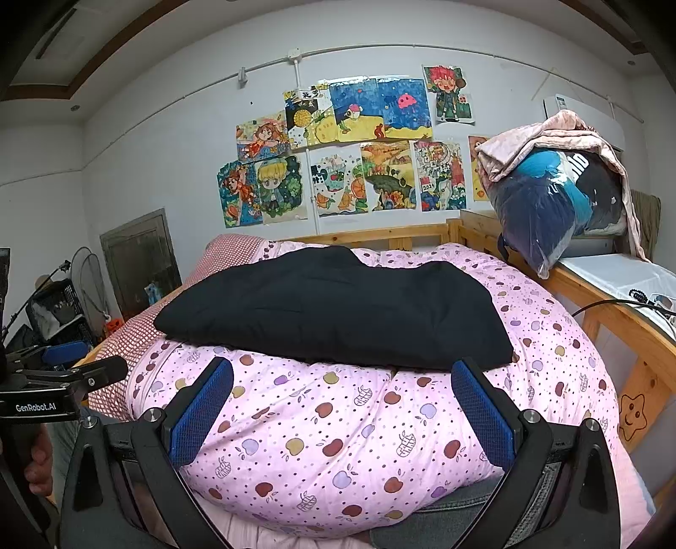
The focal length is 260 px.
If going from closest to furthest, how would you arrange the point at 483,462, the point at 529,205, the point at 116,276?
the point at 483,462, the point at 529,205, the point at 116,276

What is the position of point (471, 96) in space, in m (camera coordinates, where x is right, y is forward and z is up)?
(0.720, 1.009, 1.031)

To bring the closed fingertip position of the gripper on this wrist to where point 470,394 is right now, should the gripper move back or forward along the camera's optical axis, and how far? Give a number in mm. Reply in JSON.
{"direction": "back", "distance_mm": 44}

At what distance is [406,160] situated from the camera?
3.920ft

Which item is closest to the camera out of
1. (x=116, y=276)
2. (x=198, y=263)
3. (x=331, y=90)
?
(x=198, y=263)

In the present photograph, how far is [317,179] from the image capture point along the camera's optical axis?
1.27 m

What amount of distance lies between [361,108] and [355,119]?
0.07 metres

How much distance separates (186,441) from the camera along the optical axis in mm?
62

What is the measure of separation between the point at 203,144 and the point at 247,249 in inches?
38.85

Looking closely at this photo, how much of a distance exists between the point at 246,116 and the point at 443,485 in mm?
1624

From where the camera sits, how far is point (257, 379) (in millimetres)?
288

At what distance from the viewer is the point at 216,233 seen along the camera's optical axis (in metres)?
1.43

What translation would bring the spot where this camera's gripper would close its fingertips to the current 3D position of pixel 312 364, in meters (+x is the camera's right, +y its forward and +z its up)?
(-0.037, 0.197, -0.068)

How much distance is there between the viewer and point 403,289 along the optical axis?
35.3cm

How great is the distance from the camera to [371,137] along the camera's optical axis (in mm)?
1167

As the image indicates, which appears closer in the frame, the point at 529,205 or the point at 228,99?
the point at 529,205

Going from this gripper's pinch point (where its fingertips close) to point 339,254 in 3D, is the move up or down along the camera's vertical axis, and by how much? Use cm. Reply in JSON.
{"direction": "up", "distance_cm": 9.6}

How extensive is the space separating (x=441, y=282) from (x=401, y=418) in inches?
8.96

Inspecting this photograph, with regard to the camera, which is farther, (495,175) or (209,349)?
(495,175)

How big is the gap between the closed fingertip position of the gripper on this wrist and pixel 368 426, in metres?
0.16

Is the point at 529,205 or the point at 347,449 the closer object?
the point at 347,449

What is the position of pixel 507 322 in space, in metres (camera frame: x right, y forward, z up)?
(0.273, 0.358, -0.063)

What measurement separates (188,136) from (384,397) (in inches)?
67.81

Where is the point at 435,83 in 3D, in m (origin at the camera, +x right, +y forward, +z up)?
(0.512, 1.012, 1.075)

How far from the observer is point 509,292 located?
0.44m

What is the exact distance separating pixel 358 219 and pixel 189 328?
1124 mm

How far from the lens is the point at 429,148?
1156mm
